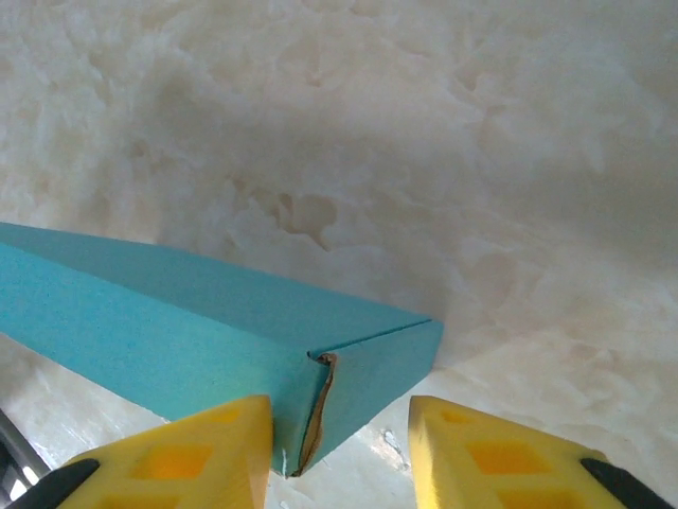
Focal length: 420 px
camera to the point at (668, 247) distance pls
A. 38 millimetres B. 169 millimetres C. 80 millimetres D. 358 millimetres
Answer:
B.
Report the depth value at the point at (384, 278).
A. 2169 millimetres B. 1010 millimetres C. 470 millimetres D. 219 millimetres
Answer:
D.
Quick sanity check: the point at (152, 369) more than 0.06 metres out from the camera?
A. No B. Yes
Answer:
B.
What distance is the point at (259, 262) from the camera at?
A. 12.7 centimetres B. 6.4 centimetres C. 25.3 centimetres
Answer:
C.
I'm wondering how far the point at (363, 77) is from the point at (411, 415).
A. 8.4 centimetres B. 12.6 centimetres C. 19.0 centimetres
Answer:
C.
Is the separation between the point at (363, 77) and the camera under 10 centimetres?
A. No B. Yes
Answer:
A.
